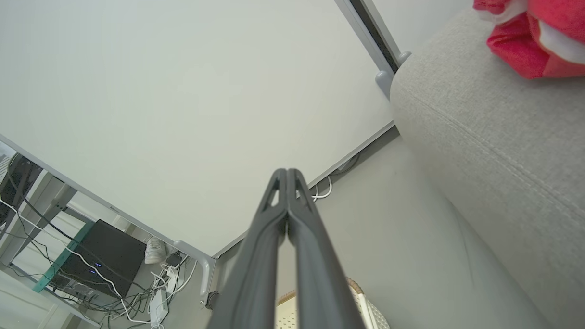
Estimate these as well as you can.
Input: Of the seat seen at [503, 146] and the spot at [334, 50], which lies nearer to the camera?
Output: seat seen at [503, 146]
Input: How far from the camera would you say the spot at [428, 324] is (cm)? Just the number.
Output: 43.9
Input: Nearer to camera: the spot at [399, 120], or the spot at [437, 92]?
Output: spot at [437, 92]
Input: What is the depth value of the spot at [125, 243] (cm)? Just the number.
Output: 201.1
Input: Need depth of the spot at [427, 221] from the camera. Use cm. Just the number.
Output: 57.2
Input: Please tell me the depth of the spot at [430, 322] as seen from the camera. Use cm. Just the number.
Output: 43.9
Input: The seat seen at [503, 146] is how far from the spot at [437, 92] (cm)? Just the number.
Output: 12.9
